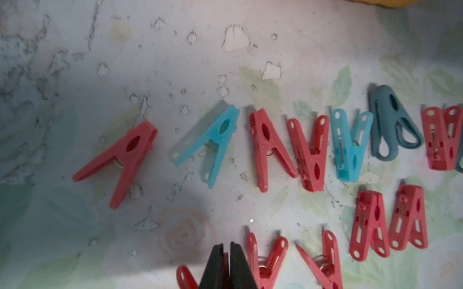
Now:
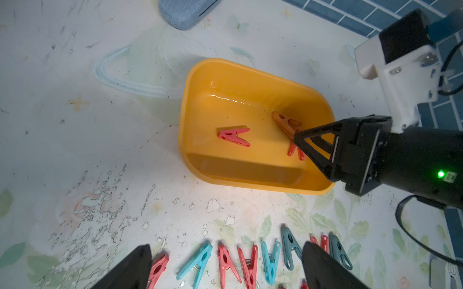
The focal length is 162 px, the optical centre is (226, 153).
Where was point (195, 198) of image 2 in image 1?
[198, 21]
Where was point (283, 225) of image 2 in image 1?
[373, 86]
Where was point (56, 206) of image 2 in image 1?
out of view
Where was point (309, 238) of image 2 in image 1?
[420, 112]
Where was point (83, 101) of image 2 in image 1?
out of view
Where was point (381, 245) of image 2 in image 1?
out of view
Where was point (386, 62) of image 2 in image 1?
out of view
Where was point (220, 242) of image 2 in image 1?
[253, 109]
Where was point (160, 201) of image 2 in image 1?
[124, 23]
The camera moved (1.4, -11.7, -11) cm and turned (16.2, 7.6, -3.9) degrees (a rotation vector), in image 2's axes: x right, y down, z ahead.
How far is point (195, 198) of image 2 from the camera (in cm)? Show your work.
Same point in image 1: (198, 21)
Lens distortion: small, but non-square pixels can throw off triangulation
Depth by eye ≈ 24.3 cm
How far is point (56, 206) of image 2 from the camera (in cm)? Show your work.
Same point in image 1: out of view, so can't triangulate
Depth by eye ≈ 19.3 cm
